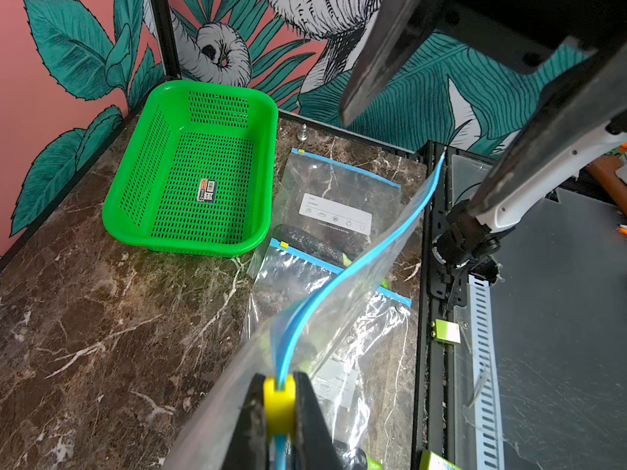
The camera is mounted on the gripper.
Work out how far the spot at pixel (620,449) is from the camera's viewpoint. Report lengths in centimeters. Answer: 52.4 centimeters.
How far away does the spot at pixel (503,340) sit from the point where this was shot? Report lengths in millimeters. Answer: 572 millimeters.
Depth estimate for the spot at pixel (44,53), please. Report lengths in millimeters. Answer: 450 millimeters.
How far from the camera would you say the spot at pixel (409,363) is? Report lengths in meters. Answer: 0.517 meters.
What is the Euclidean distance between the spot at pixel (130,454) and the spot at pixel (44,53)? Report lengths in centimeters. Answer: 61.5 centimeters.
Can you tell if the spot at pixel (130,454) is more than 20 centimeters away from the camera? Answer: Yes.
